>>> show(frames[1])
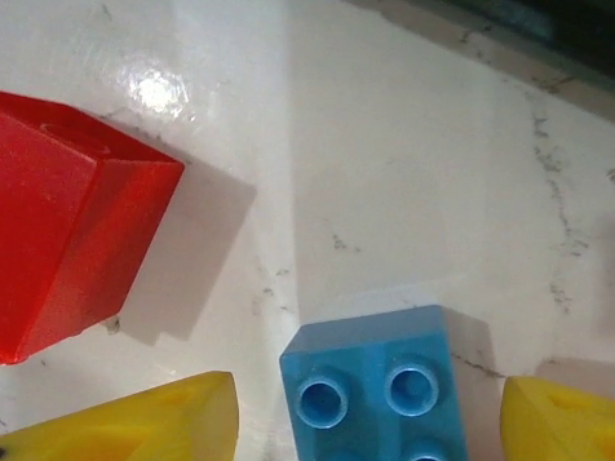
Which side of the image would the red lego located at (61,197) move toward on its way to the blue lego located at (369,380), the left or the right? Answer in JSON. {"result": "right"}
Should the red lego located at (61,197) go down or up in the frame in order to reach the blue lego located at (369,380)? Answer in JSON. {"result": "down"}
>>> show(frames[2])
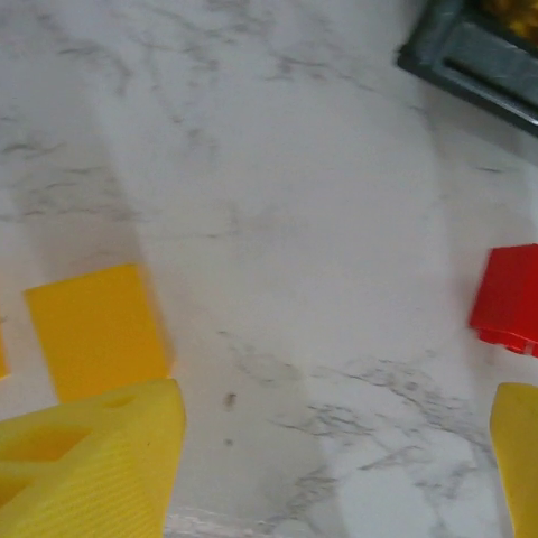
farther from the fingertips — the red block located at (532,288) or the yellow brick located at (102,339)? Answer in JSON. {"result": "red block"}
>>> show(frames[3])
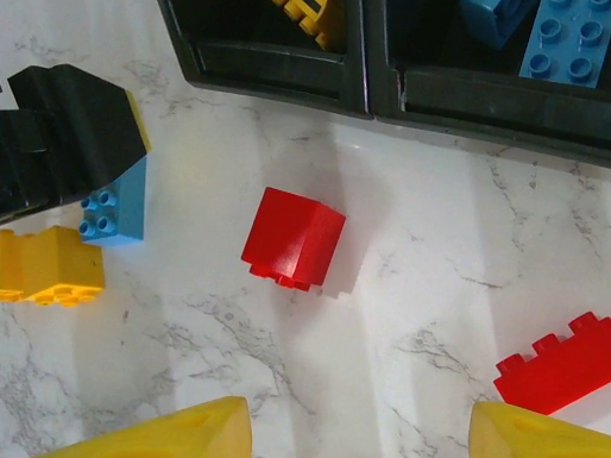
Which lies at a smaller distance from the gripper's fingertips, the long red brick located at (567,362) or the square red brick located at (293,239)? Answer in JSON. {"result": "long red brick"}
